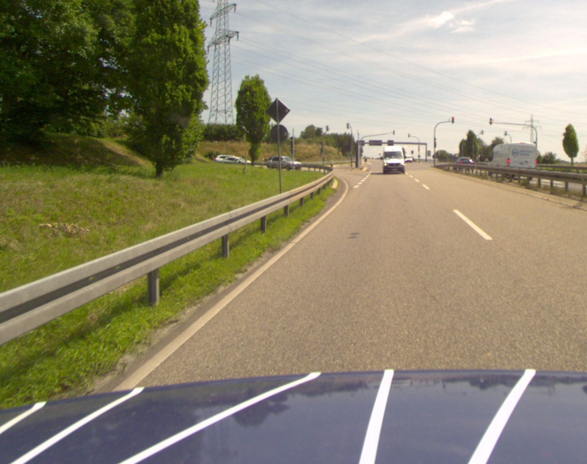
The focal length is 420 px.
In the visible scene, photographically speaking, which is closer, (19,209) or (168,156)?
(19,209)

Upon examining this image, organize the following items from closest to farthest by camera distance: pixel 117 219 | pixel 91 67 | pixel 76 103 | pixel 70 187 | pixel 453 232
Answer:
pixel 453 232
pixel 117 219
pixel 70 187
pixel 91 67
pixel 76 103

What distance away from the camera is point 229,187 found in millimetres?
19077

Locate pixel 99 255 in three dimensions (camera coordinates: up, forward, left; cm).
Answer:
(-33, 884, 334)

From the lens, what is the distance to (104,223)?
10564mm

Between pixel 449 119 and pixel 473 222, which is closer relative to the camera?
pixel 473 222

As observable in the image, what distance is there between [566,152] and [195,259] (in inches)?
2130

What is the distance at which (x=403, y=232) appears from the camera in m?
8.91

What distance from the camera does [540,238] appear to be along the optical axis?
23.9 feet

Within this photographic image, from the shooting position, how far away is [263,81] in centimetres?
3543

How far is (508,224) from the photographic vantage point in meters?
8.84

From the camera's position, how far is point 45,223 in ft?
33.0

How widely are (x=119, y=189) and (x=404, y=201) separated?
891cm

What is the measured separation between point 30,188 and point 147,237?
345 cm

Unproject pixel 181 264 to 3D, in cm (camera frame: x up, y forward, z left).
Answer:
(-33, 528, 117)

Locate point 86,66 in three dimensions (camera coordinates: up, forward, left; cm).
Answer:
(562, 1527, 667)

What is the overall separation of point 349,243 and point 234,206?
6.75 m

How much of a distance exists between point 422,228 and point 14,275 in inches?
279

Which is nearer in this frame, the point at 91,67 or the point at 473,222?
the point at 473,222

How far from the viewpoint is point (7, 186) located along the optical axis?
1173 cm

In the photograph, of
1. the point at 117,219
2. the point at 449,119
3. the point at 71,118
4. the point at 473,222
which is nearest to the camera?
the point at 473,222

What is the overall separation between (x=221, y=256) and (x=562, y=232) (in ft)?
21.8

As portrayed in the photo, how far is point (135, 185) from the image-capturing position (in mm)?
14441
